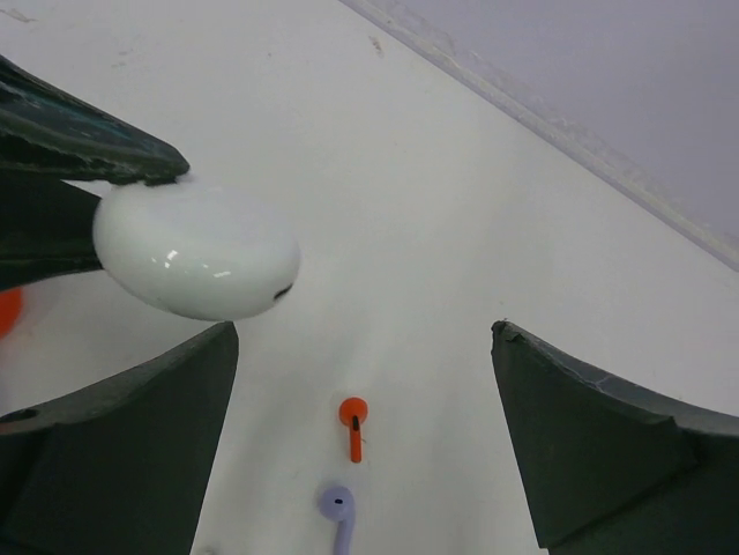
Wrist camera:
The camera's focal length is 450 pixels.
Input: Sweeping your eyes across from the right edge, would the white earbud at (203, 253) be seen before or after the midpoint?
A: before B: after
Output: B
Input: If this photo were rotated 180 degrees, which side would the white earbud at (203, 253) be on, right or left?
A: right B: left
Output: A
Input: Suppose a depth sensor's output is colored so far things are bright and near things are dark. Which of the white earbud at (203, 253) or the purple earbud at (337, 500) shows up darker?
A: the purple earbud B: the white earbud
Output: B
